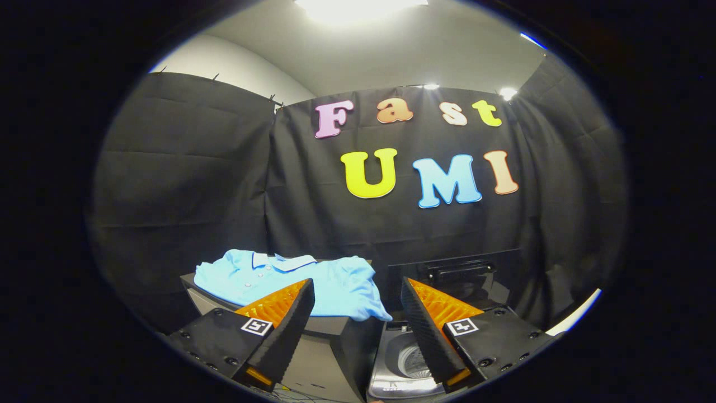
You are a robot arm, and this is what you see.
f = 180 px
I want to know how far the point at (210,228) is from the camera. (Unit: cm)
63.4 cm.

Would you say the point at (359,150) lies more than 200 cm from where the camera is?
Nope.

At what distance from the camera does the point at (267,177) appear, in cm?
97.8 cm.

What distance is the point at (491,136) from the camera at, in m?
0.840 m.

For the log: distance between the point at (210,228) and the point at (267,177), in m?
0.490 m.

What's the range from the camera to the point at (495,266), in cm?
32.4 cm.

